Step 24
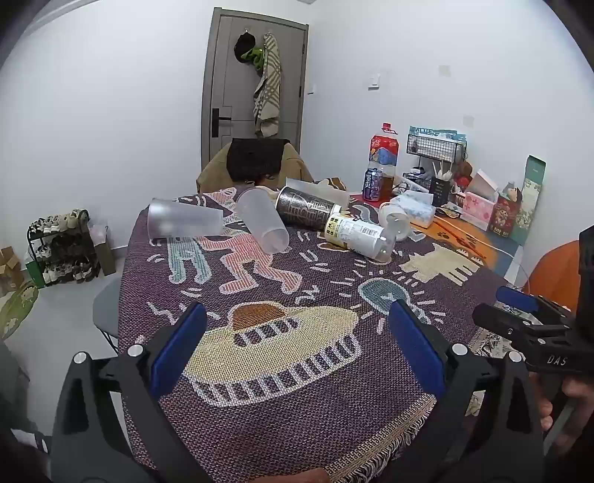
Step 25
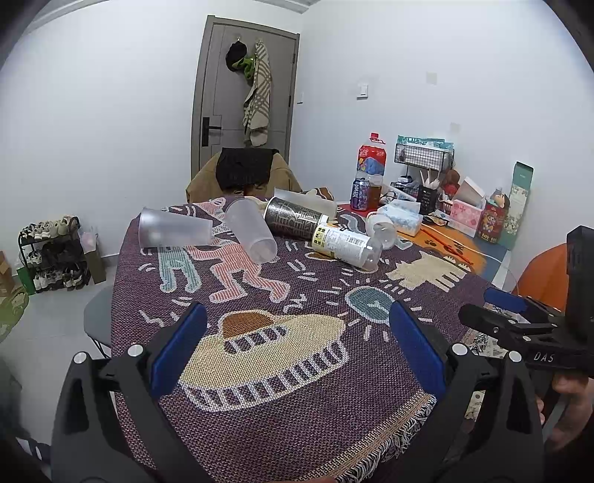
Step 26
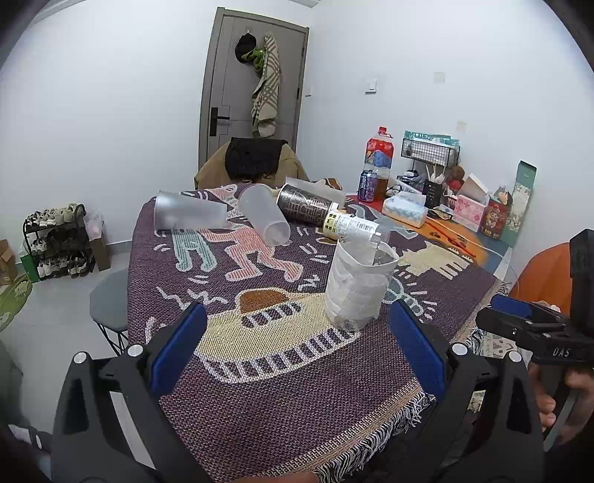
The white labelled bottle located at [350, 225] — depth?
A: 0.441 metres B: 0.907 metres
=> A: 0.441 metres
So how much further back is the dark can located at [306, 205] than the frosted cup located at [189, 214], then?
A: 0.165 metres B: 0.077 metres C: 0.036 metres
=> B: 0.077 metres
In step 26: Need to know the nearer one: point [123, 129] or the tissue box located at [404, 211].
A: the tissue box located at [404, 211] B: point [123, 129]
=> A: the tissue box located at [404, 211]
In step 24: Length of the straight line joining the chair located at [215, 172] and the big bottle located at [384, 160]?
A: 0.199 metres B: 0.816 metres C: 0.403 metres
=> B: 0.816 metres
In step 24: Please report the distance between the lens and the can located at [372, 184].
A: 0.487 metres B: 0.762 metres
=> B: 0.762 metres
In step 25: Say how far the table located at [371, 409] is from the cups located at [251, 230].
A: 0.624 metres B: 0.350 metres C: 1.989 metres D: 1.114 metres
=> B: 0.350 metres
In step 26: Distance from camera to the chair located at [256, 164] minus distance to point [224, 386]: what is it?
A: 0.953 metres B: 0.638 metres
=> A: 0.953 metres
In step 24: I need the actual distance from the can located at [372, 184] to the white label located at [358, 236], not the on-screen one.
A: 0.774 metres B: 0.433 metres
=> B: 0.433 metres
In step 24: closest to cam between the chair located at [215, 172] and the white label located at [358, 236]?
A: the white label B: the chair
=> A: the white label
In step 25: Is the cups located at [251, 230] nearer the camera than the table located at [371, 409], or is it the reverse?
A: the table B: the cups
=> A: the table
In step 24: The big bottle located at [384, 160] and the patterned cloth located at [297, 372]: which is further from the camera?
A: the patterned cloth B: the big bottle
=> B: the big bottle
